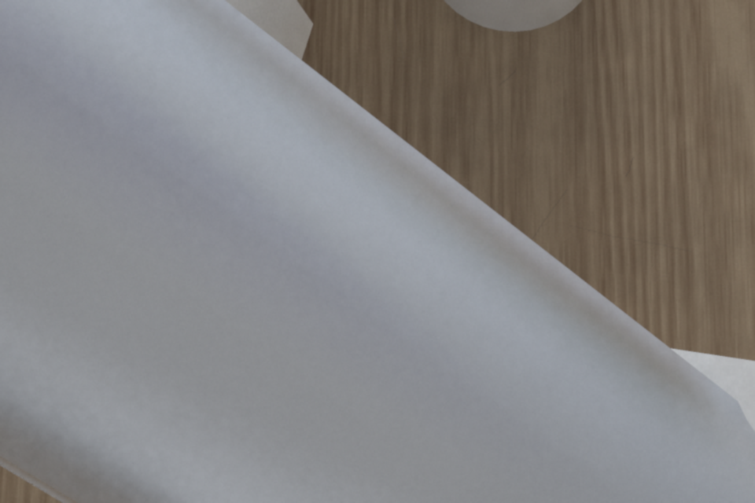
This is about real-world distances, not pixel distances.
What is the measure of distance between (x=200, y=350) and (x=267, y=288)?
1.0cm

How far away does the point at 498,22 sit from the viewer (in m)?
0.519

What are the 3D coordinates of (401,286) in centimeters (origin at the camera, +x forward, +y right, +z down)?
(15.2, 0.3, 0.4)

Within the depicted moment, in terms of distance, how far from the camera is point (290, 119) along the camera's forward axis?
0.150 m

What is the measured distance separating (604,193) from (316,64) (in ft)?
0.433

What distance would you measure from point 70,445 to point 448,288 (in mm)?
49

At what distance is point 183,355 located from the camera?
14.1 cm

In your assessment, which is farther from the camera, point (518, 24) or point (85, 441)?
point (518, 24)

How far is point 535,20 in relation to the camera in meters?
0.516

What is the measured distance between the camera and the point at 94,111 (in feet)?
0.446

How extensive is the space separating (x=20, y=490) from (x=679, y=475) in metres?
0.384

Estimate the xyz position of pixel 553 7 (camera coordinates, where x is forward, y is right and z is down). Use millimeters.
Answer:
(506, 71, -99)

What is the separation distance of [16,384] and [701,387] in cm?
9.7

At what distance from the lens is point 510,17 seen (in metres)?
0.511

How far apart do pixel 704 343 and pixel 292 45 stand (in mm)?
251

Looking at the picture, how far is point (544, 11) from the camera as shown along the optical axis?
50.8cm

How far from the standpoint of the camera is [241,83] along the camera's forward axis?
0.148 metres

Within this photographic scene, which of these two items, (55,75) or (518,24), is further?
(518,24)

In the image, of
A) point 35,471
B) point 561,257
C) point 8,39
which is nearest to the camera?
point 8,39

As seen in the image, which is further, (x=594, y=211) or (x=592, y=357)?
(x=594, y=211)

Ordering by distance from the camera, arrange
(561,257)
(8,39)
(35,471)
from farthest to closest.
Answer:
(561,257)
(35,471)
(8,39)

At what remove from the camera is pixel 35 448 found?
0.150 metres

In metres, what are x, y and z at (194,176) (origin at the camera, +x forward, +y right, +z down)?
(0.140, -0.021, -0.008)
